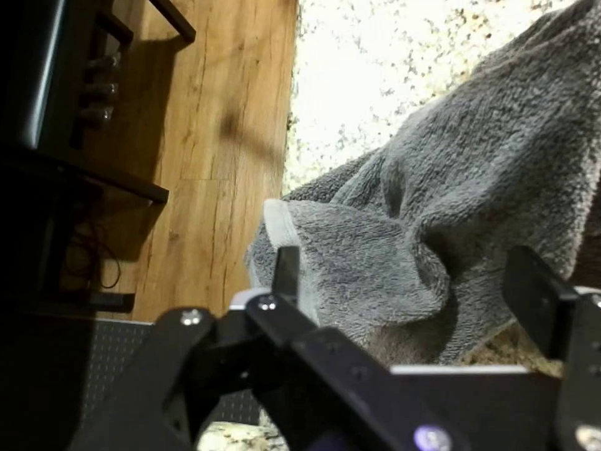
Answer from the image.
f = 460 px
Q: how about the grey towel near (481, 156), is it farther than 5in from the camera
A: Yes
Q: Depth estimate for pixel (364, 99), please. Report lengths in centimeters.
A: 37.4
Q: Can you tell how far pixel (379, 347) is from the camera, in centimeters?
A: 28.1
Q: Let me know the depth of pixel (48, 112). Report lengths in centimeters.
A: 96.8
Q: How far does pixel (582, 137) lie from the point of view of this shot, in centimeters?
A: 17.7
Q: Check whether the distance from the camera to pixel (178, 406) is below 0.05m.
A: No
